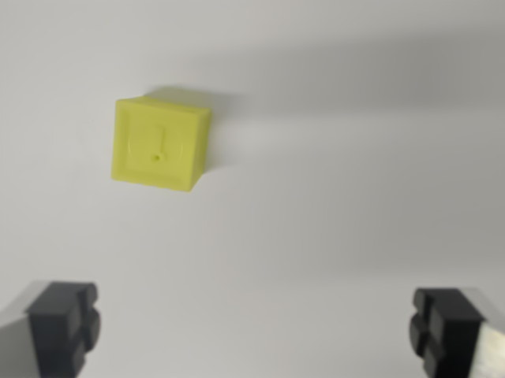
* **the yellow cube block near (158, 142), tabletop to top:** 51 mm
